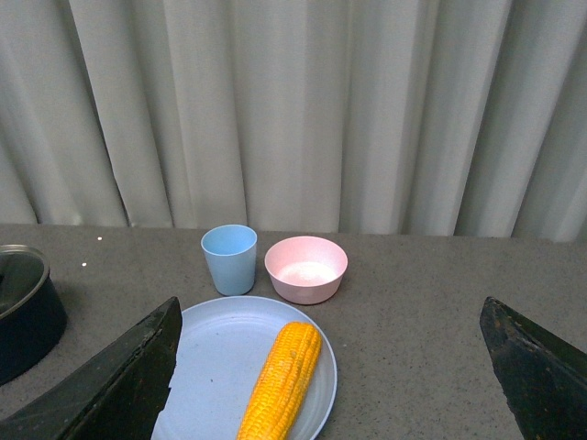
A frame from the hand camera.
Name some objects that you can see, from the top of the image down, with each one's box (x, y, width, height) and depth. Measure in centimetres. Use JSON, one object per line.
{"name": "gray curtain", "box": [0, 0, 587, 241], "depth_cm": 58.9}
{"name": "blue cup", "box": [201, 225, 56, 71], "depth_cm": 55.2}
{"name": "pink bowl", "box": [265, 236, 83, 68], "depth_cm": 57.8}
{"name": "dark pot", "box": [0, 245, 67, 140], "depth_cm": 42.3}
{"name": "light blue plate", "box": [152, 296, 186, 144], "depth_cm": 45.1}
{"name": "yellow corn cob", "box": [237, 322, 85, 118], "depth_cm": 34.2}

